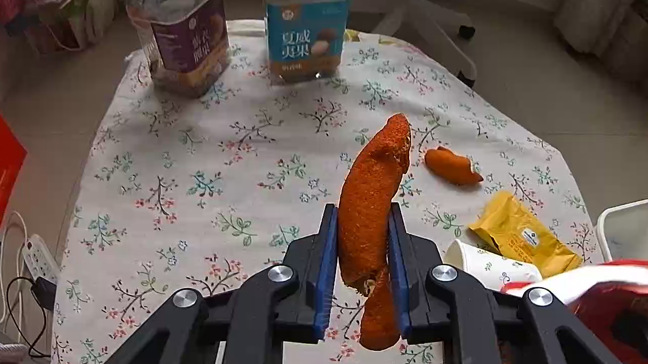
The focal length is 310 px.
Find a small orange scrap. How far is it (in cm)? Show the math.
Position in the image: (451, 166)
Endpoints: (425, 153), (481, 181)
Apparent size = sqrt((481 - 425)**2 + (181 - 153)**2) = 63 px
Real size ~ 7.1 cm
Depth = focal length * real size / apparent size = 310 * 7.1 / 63 = 34.9 cm
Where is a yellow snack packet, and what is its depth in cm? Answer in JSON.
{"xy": [508, 226], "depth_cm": 29.7}
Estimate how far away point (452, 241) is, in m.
0.289
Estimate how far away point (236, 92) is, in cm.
36.4
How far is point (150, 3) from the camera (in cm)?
24.8
